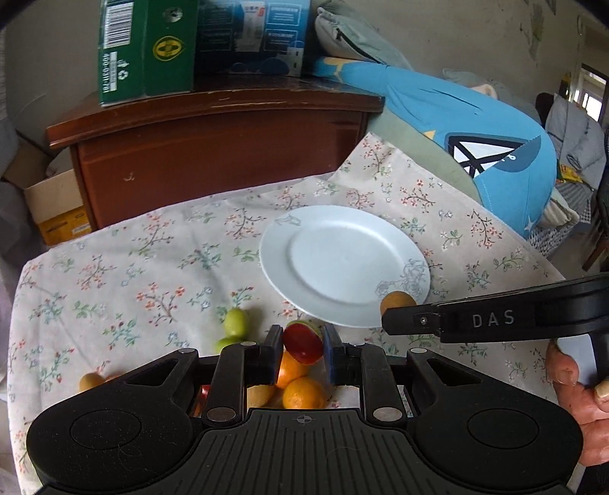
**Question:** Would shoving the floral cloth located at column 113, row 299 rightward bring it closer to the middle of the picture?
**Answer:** yes

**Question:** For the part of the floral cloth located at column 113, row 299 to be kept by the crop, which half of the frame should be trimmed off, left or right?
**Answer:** right

